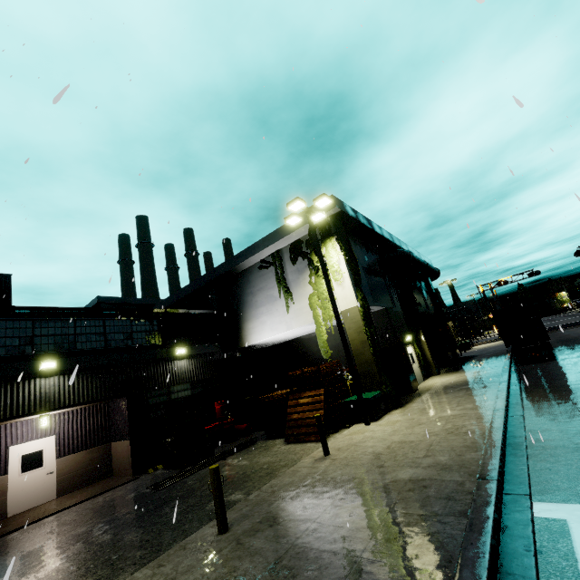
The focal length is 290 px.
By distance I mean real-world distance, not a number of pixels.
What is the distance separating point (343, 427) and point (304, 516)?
7323 millimetres

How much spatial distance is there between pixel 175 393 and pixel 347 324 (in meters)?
9.90

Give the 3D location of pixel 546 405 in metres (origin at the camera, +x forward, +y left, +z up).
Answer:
(9.48, -8.37, -3.78)

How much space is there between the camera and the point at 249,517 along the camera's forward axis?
6.10 metres

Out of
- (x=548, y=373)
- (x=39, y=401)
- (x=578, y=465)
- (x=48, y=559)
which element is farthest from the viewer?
(x=548, y=373)

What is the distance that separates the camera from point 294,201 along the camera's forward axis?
12953 mm

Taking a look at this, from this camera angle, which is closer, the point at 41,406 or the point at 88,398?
the point at 41,406

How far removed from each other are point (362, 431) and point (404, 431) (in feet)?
5.62

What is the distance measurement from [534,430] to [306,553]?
7.00 metres

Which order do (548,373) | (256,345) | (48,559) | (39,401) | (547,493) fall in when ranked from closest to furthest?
(547,493) < (48,559) < (39,401) < (548,373) < (256,345)

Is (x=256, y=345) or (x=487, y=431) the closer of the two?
(x=487, y=431)

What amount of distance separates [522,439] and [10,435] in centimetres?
1782

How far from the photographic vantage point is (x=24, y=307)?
11.8 metres

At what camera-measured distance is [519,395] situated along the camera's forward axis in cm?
1113

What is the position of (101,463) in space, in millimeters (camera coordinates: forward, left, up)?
(13688, 8875, -8191)

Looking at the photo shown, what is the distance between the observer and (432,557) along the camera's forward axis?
3770 millimetres

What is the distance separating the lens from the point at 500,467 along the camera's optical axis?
5750 mm

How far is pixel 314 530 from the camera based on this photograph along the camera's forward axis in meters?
5.05

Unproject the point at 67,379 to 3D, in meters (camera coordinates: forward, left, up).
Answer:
(12.18, 9.34, -3.75)

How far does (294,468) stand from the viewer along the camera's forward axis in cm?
851

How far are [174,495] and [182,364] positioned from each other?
26.0 feet

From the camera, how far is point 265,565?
14.5ft

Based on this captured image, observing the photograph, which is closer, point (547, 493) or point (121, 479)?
point (547, 493)
